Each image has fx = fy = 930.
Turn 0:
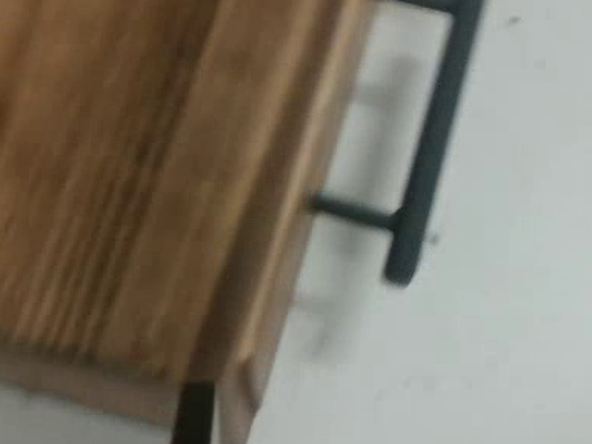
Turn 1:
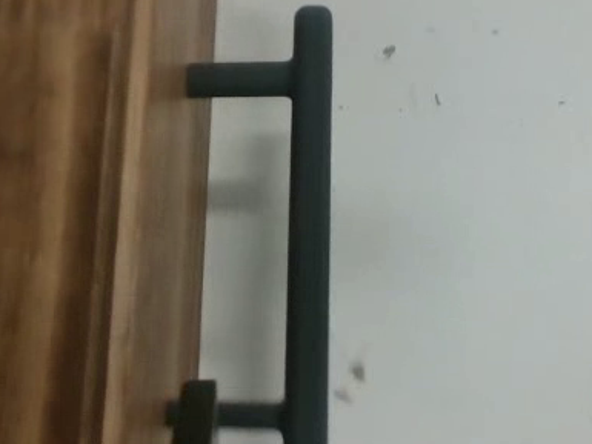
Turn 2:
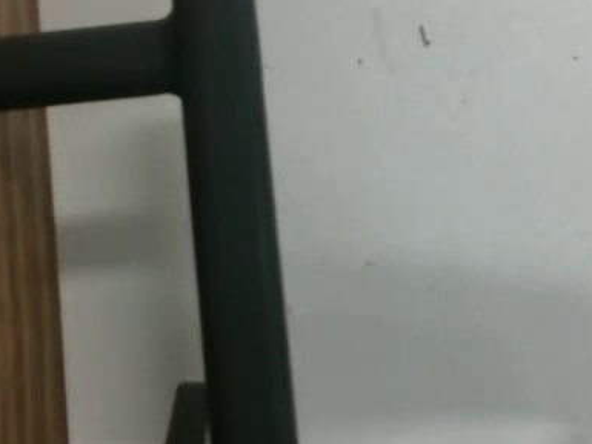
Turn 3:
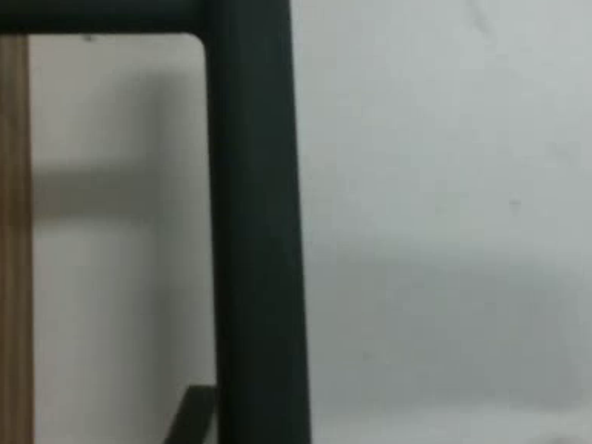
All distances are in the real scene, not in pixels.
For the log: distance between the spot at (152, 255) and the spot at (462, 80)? I'd say 3.6 inches.
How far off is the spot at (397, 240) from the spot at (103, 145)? About 3.1 inches, straight-line.
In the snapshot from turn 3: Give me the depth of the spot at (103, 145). About 9.2 inches.
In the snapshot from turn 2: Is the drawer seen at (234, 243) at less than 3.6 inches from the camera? No.
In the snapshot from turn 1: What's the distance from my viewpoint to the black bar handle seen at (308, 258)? The black bar handle seen at (308, 258) sits about 12.7 inches away.
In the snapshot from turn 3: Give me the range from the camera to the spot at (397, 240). Maybe 9.2 inches.
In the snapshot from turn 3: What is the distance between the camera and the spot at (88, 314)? It's about 8.9 inches away.
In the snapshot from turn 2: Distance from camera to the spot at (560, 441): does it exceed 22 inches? No.
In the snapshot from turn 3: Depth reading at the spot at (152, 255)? That's 9.1 inches.
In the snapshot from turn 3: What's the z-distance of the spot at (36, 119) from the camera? Estimated at 9.2 inches.
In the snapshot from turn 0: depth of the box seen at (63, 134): Looks like 14.4 inches.
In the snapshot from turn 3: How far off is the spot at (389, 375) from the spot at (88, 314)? Looks like 3.0 inches.
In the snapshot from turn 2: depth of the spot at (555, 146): Around 9.2 inches.
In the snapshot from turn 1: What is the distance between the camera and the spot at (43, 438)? 9.6 inches.
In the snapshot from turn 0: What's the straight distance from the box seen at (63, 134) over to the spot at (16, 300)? Approximately 2.7 inches.
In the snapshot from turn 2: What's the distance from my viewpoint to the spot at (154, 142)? 9.6 inches.
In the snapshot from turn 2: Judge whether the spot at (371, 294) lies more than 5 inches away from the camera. Yes.
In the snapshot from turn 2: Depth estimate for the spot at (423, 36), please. I'd estimate 9.5 inches.
